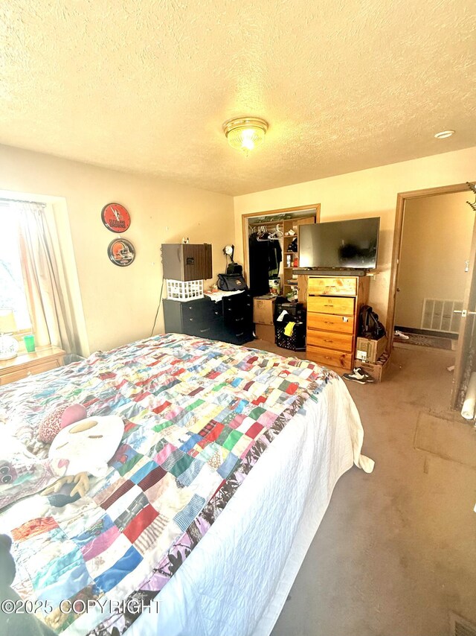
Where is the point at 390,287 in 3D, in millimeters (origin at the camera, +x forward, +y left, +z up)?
(3330, -1940, 392)

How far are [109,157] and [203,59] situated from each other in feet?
5.13

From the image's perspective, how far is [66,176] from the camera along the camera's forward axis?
2465mm

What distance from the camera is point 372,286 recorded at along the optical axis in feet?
11.4

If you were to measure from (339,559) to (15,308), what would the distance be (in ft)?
10.9

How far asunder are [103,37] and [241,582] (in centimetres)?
218

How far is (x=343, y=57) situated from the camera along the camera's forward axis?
1.30 meters

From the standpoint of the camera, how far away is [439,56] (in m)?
1.32

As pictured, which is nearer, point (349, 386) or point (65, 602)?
point (65, 602)

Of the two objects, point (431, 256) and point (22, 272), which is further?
point (431, 256)

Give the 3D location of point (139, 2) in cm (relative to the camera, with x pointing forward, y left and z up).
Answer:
(99, 37, 119)

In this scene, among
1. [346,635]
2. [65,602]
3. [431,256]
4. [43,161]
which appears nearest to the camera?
[65,602]

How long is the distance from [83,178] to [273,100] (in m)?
1.98

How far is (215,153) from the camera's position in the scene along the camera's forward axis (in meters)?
2.44

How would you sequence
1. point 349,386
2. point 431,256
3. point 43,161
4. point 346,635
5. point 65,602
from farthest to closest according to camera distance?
point 431,256
point 349,386
point 43,161
point 346,635
point 65,602

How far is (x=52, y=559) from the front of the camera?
0.69 m

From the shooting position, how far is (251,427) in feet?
3.92

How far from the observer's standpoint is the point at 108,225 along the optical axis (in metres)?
2.81

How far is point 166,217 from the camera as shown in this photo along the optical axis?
134 inches

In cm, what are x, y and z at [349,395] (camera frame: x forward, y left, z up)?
(175, -74, -52)

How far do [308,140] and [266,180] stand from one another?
50.7 inches

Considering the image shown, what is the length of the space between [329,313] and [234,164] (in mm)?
2019
